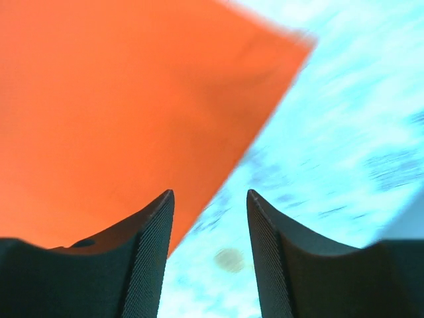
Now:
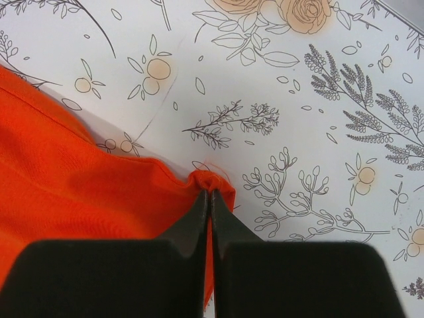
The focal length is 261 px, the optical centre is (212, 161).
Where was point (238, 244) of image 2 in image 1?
on the gripper
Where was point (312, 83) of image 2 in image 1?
out of view
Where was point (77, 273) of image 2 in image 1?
on the gripper
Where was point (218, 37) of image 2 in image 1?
out of view
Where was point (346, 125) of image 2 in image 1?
out of view
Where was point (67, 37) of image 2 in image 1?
out of view
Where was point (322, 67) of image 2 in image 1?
out of view
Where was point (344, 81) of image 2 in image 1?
out of view
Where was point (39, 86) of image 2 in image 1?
out of view
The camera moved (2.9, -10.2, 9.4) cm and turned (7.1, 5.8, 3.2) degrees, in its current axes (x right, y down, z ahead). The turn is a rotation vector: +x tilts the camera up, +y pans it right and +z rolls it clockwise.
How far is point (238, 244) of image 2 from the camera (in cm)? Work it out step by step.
Same point in image 1: it moves with the camera, so can't triangulate
Depth by eye ≈ 3.4 cm
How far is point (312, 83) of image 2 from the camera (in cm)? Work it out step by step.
Same point in image 1: out of view, so can't triangulate
Depth by eye ≈ 14.9 cm
